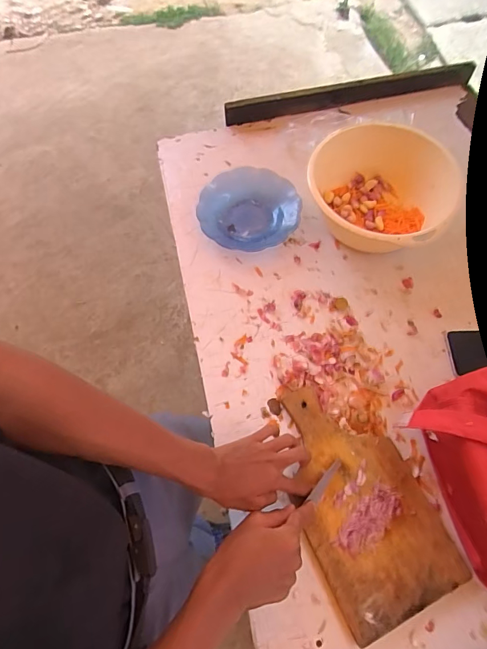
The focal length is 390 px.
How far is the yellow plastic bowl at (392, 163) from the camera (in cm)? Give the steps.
Edges: (308, 187), (464, 187)
Real size ≈ 27.3 cm
Size in pixels = 464 − 308 = 156 px
Distance = focal length × real size ÷ size in pixels = 390 × 27.3 ÷ 156 = 68.2 cm
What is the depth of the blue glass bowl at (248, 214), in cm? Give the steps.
Edges: (196, 209), (301, 209)
Real size ≈ 19.3 cm
Size in pixels = 301 − 196 = 105 px
Distance = focal length × real size ÷ size in pixels = 390 × 19.3 ÷ 105 = 71.7 cm
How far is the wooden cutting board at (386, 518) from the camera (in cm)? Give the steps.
Edges: (293, 390), (415, 614)
Real size ≈ 34.0 cm
Size in pixels = √((415 − 293)² + (614 − 390)²) = 255 px
Distance = focal length × real size ÷ size in pixels = 390 × 34.0 ÷ 255 = 52.0 cm
